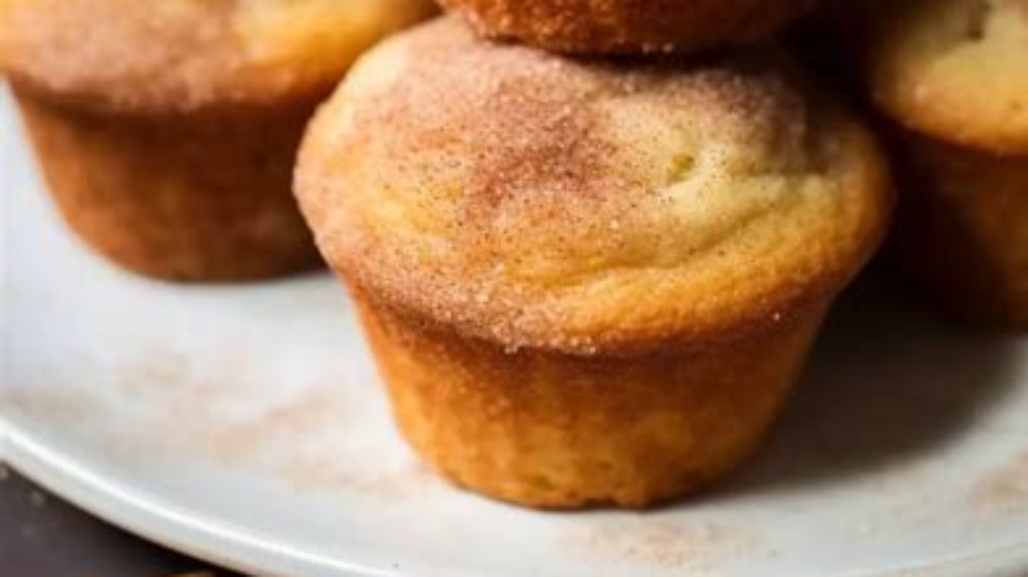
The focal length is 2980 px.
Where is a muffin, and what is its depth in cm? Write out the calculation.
Position in the image: (586, 253)
Edges: (313, 226), (848, 279)
Apparent size = √((848 − 313)² + (279 − 226)²) = 538 px
Physical size ≈ 6.3 cm
Depth = focal length × physical size / apparent size = 2980 × 6.3 / 538 = 34.9 cm
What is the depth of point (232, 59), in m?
0.378
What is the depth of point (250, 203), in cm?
39.2
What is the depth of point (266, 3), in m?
0.385
